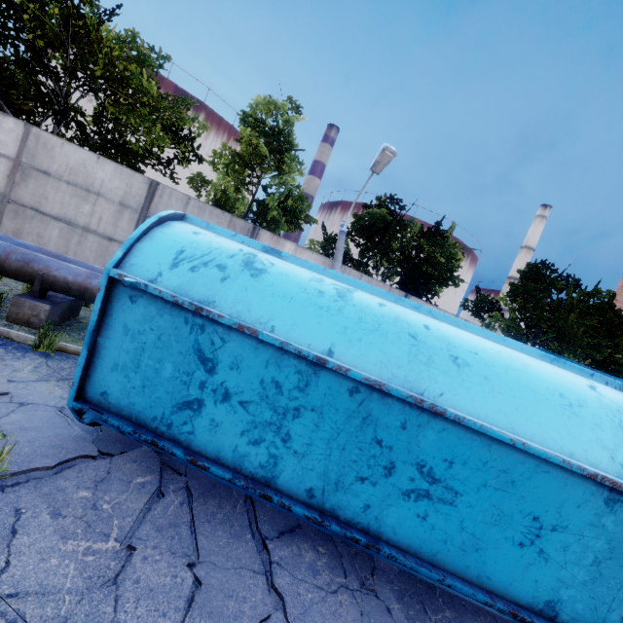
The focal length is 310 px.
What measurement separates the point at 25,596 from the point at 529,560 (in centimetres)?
364

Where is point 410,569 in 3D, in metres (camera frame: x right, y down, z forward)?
(0.90, 2.36, 2.84)

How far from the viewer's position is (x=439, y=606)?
10.1 ft

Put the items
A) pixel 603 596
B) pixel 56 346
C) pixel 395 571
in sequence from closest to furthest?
pixel 603 596 → pixel 395 571 → pixel 56 346

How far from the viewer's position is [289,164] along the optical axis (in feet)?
52.4

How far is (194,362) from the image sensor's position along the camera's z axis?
2828 mm

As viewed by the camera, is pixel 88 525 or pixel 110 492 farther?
pixel 110 492

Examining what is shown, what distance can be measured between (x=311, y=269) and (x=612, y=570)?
3679 mm

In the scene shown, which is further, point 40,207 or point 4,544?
point 40,207

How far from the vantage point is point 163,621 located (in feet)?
6.89

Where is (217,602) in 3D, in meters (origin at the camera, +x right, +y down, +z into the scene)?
(-0.71, 2.20, 2.36)

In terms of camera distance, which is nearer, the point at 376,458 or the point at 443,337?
the point at 376,458

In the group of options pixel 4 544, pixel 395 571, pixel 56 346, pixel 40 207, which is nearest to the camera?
pixel 4 544

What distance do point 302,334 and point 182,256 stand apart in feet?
4.64

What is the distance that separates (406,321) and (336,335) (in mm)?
785

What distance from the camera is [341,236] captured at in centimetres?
1043

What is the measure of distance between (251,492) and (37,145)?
31.2 feet

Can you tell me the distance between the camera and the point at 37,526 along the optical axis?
2424 millimetres

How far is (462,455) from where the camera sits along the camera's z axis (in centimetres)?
255

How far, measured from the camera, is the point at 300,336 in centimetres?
271

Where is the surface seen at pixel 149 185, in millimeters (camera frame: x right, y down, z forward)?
(-4313, -3354, 8289)

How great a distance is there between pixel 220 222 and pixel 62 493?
24.5ft

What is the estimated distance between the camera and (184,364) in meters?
2.84
